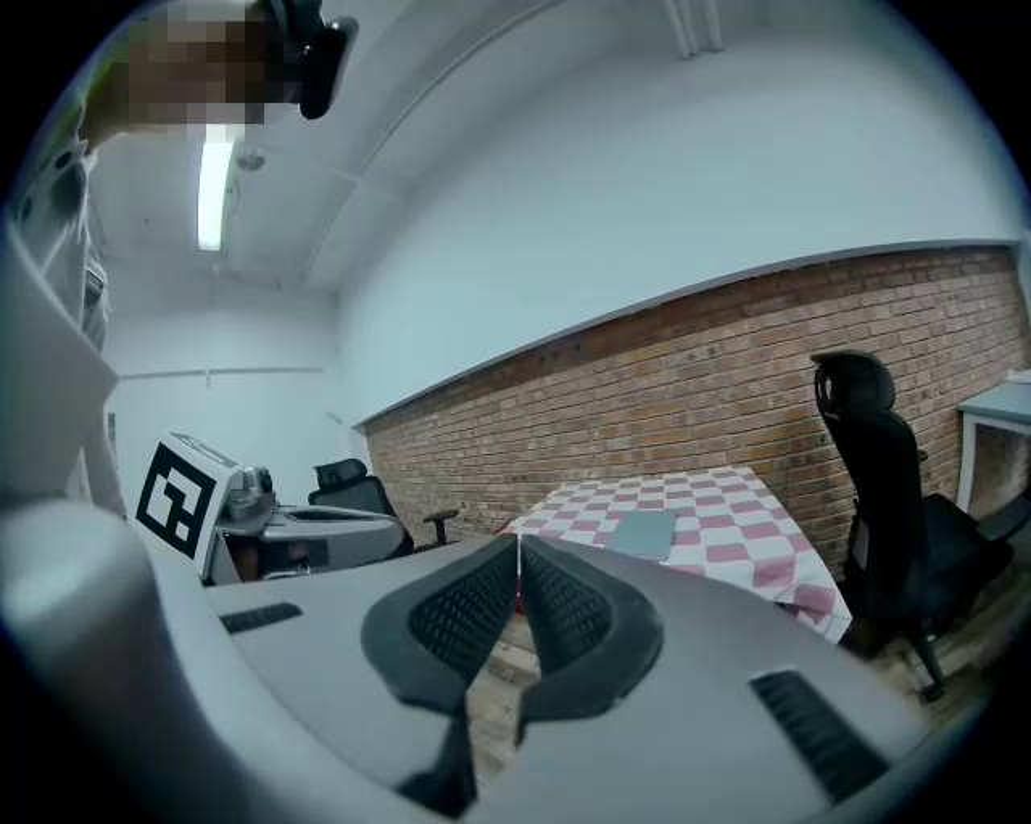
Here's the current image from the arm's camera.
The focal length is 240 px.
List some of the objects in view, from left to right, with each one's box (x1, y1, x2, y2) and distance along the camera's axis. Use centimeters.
1. black office chair: [308, 459, 458, 554]; 131.2 cm
2. gray rectangular pad: [606, 510, 677, 562]; 51.3 cm

